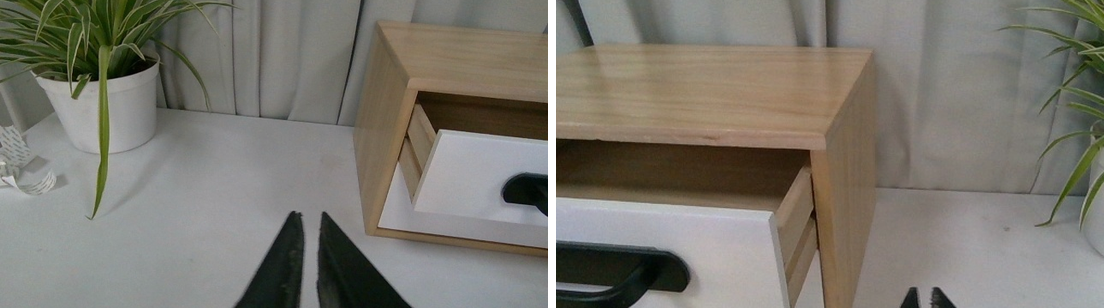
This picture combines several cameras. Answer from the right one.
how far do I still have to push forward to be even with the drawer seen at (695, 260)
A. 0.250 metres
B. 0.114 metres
B
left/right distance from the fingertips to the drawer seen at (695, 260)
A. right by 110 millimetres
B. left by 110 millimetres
B
